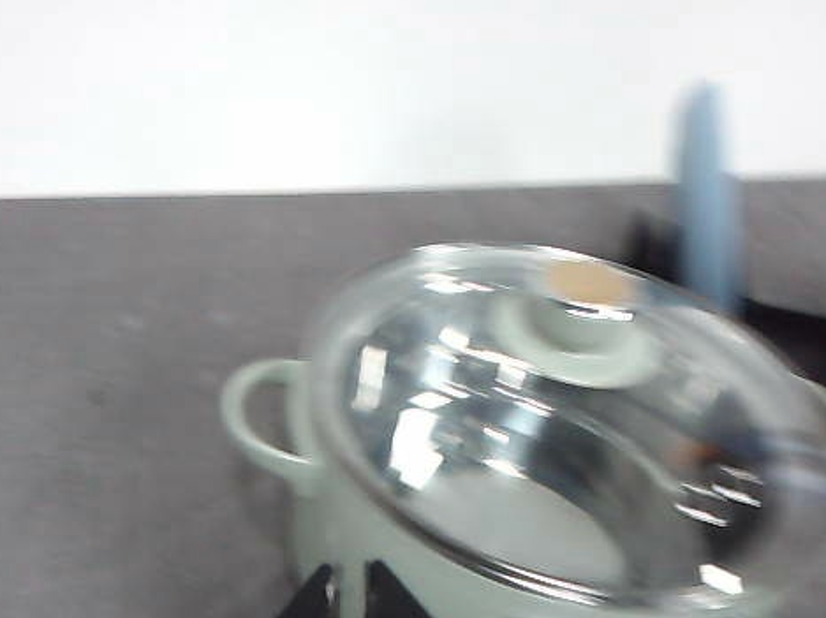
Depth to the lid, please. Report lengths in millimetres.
Looks like 479 mm.
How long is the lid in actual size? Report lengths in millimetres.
I make the lid about 239 mm.
